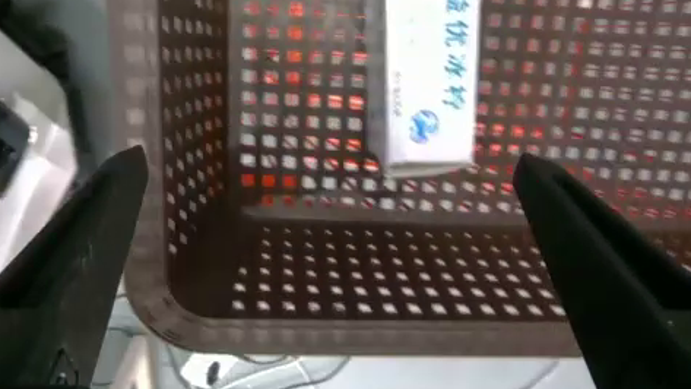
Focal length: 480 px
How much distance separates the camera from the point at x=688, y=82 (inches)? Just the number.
10.5
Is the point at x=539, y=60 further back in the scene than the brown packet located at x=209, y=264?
No brown packet in this image
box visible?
Yep
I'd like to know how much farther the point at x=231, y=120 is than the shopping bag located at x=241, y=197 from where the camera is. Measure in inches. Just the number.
Shopping bag not found
